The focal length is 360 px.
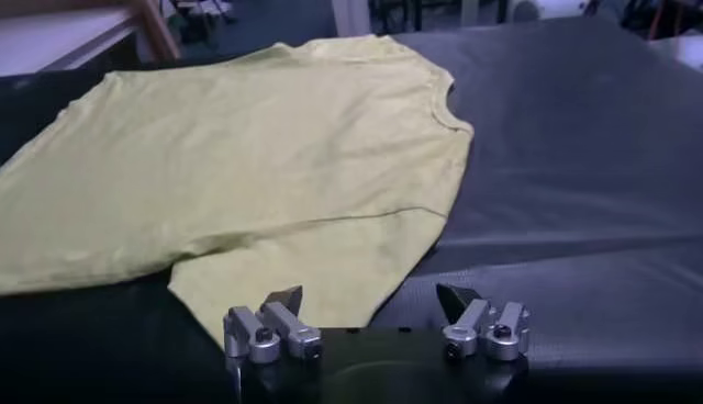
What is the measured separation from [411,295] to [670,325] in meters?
0.159

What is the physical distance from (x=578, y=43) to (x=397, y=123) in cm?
35.1

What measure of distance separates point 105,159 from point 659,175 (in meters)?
0.578

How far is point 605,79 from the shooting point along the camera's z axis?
1.500ft

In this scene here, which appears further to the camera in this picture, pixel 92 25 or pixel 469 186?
pixel 92 25

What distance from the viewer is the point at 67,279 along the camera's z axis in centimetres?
29.1

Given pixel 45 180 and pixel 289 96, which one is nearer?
pixel 45 180

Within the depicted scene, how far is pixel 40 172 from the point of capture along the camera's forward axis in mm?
419

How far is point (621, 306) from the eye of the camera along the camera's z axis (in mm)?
233

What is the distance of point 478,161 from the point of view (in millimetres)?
359

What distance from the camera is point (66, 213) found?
0.357m

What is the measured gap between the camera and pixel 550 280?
253mm

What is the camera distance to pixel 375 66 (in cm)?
55.3

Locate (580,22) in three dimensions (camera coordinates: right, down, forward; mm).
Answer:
(384, -315, 606)

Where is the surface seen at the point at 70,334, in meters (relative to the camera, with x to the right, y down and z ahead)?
(-0.206, 0.092, 0.261)

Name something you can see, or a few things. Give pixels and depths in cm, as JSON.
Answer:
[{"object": "T-shirt", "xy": [253, 165], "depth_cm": 38.6}]

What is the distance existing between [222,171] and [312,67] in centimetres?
27.7

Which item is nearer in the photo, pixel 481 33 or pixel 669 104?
pixel 669 104
